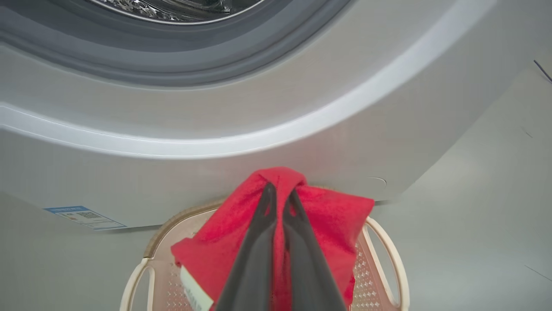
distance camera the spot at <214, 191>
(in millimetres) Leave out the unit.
247

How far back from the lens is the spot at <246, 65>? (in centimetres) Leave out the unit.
14.2

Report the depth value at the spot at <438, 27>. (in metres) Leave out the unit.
0.113

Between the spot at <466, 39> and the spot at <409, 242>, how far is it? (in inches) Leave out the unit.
14.5

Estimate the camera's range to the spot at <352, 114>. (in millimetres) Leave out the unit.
162

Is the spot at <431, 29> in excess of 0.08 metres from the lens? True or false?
True

